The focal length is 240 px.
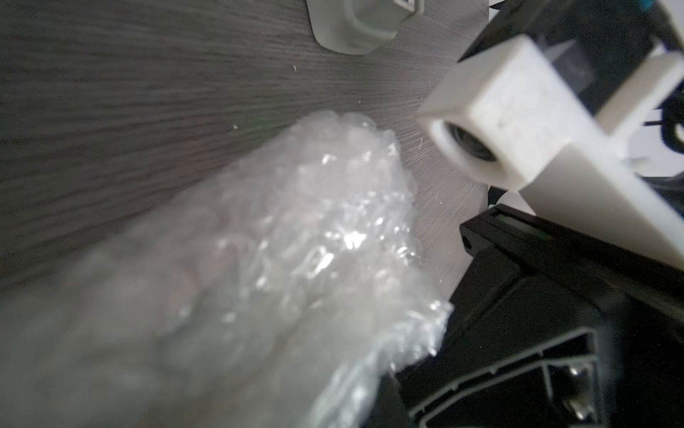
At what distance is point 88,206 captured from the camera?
65mm

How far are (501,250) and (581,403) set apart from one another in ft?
0.17

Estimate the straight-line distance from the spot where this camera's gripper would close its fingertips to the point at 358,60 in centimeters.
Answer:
14.5

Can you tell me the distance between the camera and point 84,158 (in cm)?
6.4

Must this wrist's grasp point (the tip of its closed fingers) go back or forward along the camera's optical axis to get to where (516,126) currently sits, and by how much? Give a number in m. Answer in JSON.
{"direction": "back", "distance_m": 0.037}

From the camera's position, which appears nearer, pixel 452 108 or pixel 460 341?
pixel 452 108

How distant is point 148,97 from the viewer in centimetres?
7.2

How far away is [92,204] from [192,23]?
61 mm

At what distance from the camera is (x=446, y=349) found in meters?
0.09

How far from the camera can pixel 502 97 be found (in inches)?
2.22

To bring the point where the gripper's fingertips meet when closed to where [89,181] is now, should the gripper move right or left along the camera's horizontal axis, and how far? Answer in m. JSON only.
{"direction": "left", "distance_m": 0.070}

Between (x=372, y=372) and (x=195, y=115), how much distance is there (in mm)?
94

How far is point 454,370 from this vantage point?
82mm

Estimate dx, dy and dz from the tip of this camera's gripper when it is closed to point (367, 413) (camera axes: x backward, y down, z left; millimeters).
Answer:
(35, -2, -5)

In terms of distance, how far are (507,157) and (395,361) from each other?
60 millimetres

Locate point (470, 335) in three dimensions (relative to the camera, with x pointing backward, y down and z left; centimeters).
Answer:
(-8.6, 4.3, -4.4)

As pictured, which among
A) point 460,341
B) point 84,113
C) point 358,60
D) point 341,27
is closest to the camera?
point 84,113

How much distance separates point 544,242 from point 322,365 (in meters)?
0.09

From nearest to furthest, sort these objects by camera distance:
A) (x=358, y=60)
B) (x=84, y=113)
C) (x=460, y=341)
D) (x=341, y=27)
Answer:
(x=84, y=113) → (x=460, y=341) → (x=341, y=27) → (x=358, y=60)

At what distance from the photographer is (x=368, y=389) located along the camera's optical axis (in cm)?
6.2

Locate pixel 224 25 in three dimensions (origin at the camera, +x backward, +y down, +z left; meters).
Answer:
(-0.087, -0.062, 0.044)

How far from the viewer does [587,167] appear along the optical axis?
0.06 metres

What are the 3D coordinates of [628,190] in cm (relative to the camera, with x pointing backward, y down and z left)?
(-6.2, -0.4, -7.4)

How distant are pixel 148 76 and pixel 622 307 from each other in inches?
5.89

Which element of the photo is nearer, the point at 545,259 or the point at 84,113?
the point at 84,113

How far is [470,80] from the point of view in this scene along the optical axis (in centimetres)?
6.3

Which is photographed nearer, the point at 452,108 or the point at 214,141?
the point at 452,108
